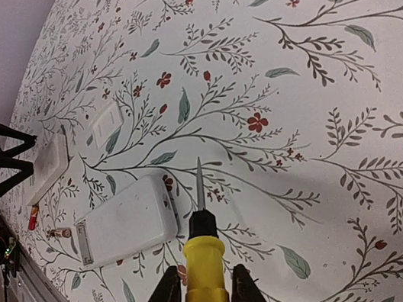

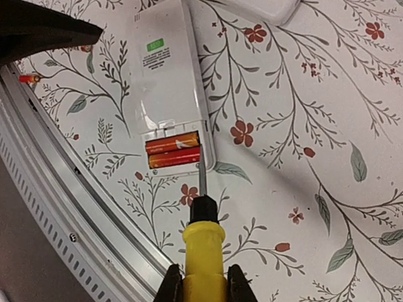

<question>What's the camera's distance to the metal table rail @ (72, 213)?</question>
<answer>about 25.3 centimetres</answer>
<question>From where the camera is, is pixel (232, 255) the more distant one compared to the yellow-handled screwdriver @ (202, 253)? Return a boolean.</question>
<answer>true</answer>
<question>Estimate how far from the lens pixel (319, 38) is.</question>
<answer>about 15.7 centimetres</answer>
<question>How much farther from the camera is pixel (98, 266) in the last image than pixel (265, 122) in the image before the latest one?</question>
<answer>7.2 centimetres</answer>
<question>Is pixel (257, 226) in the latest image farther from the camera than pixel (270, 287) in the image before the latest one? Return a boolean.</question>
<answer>true</answer>
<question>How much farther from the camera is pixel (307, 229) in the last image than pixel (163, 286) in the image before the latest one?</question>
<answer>9.2 centimetres</answer>
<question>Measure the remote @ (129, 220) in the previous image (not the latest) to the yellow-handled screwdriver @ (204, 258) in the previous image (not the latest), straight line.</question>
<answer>about 12.1 centimetres</answer>
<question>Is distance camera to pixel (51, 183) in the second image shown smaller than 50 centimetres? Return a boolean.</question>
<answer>true</answer>
